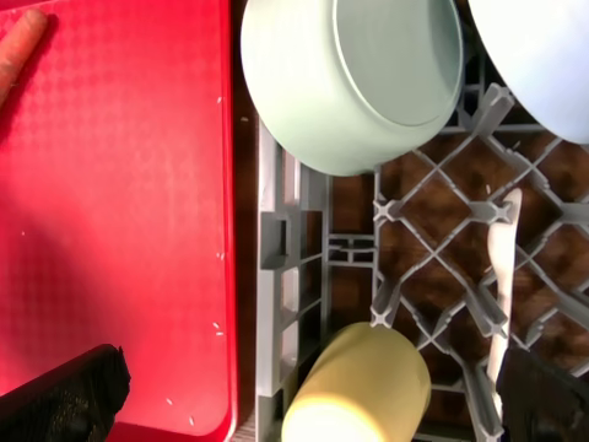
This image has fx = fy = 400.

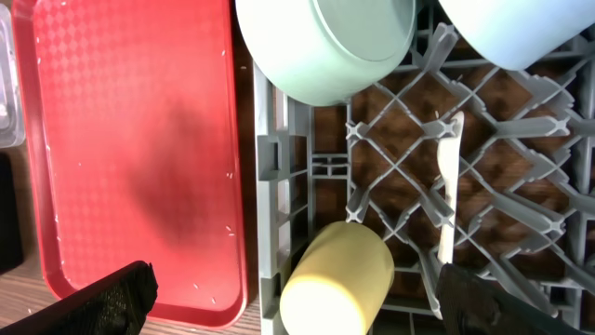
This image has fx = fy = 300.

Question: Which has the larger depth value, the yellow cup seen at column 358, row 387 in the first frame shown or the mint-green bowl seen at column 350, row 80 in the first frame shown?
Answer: The yellow cup lies farther out.

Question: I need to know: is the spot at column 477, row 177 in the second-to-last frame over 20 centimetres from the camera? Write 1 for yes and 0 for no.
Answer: 1

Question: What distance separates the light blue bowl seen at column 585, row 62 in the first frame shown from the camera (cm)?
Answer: It's about 14 centimetres away.

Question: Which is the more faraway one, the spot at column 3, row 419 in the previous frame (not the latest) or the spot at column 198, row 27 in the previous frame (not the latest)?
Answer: The spot at column 198, row 27 in the previous frame (not the latest) lies farther out.

